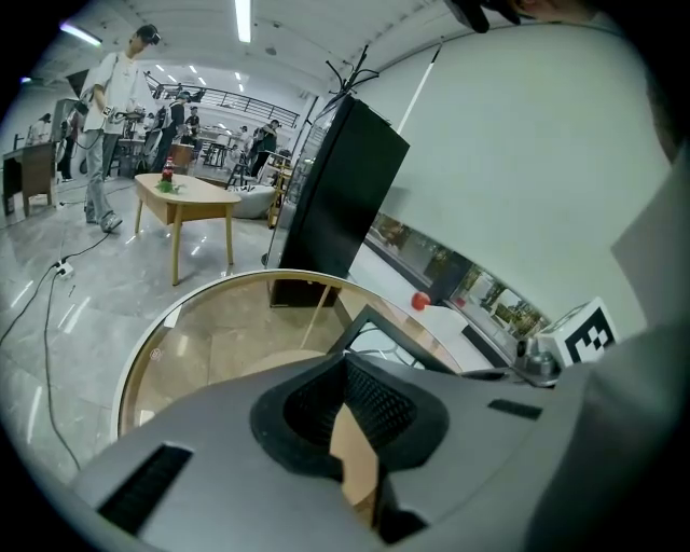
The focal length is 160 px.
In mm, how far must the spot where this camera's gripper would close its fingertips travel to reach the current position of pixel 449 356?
407

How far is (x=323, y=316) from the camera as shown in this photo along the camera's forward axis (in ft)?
1.79

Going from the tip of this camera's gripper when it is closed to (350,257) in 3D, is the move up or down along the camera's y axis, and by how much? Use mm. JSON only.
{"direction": "up", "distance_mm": 161}

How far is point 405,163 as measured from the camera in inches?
36.37

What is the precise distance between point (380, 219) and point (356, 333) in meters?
1.35

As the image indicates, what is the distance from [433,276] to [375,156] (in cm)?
73.4

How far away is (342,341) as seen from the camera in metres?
0.21

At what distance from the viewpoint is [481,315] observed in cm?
69.2

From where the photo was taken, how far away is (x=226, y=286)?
279 millimetres

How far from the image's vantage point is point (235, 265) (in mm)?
1025

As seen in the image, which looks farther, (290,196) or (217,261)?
(217,261)

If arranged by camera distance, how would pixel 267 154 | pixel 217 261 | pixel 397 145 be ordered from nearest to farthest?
1. pixel 397 145
2. pixel 217 261
3. pixel 267 154

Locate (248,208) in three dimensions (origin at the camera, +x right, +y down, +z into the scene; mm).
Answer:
(-1176, -827, 1739)

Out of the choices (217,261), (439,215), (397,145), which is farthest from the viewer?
(217,261)

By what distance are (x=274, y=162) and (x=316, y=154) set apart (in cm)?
349.7

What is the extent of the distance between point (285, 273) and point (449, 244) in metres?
0.71

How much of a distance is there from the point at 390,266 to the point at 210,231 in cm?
161.7

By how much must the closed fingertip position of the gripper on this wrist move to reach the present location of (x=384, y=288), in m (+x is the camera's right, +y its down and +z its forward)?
(0.182, 0.005, 0.669)

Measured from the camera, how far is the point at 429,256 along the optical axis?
3.196 feet

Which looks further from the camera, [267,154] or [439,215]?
[267,154]

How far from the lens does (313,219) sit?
680 millimetres

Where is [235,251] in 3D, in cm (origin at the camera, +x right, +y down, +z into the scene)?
(-88.2, -19.9, 116.7)

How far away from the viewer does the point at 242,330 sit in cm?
35.1

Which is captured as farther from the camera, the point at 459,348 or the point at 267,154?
the point at 267,154

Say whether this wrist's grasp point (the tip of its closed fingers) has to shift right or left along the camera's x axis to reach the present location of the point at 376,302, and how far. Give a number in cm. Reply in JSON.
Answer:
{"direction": "right", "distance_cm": 9.0}

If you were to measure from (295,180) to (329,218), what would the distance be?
0.28m

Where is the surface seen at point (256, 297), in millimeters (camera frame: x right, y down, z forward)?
(-212, 49, 360)
